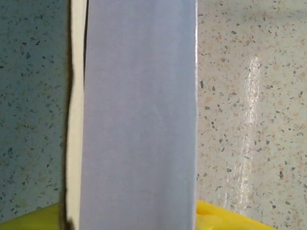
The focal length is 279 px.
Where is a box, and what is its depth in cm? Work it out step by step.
Location: (140, 118)
Endpoints: (84, 108), (196, 112)
Apparent size = sqrt((196 - 84)^2 + (112 - 108)^2) = 112 px
Physical size: about 2.6 cm
Distance from the camera = focal length * physical size / apparent size = 279 * 2.6 / 112 = 6.5 cm
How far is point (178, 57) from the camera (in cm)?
6.6
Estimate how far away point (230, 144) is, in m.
0.199
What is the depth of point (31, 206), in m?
0.191
